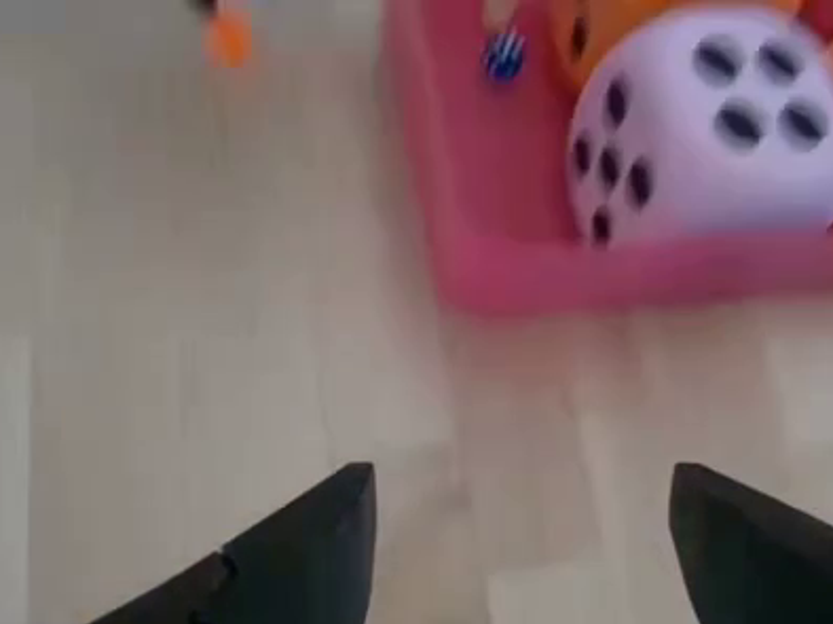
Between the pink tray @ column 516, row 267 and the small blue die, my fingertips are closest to the pink tray.
